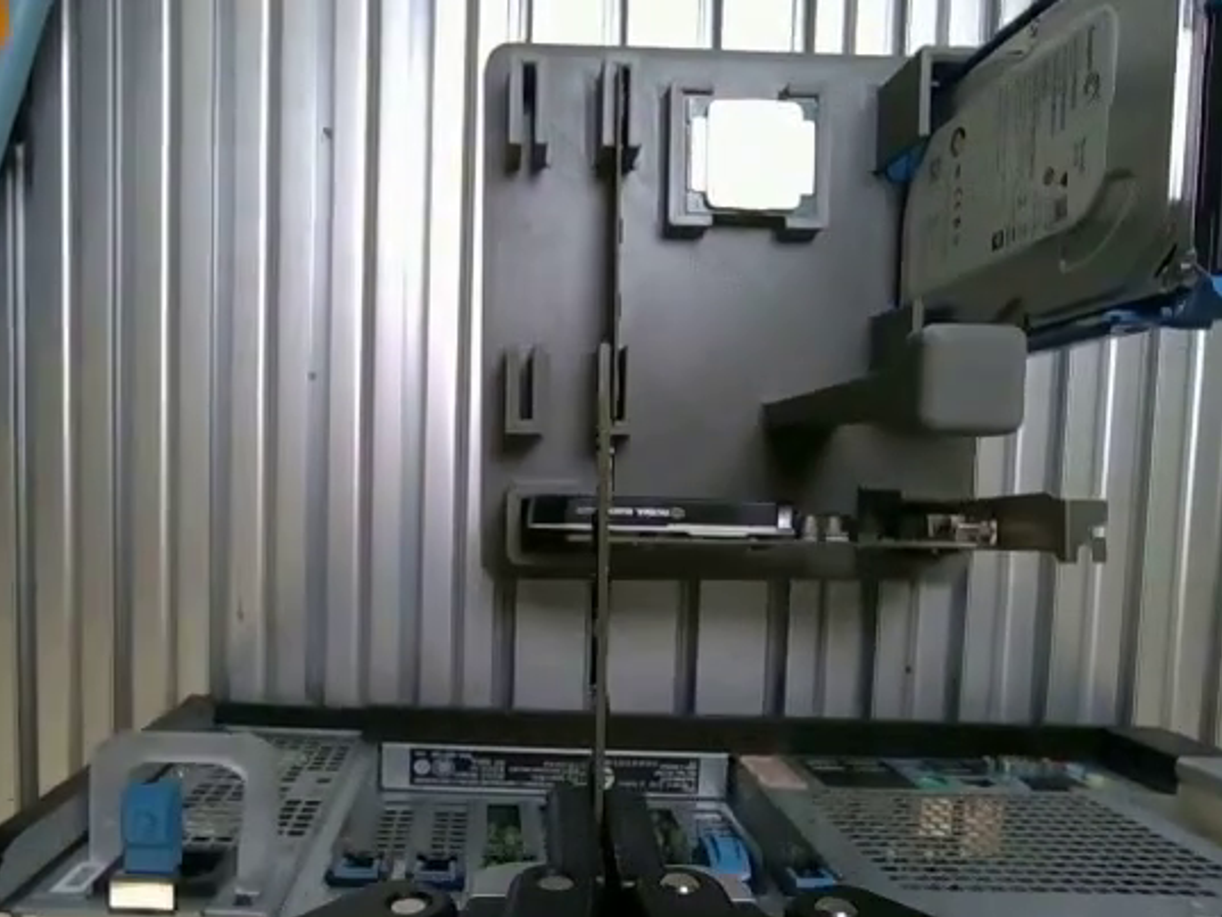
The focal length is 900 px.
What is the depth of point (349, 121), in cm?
36.4
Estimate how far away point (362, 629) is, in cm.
37.7
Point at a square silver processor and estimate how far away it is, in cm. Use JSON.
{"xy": [754, 146], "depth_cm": 35.0}
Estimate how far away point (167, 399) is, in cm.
36.7
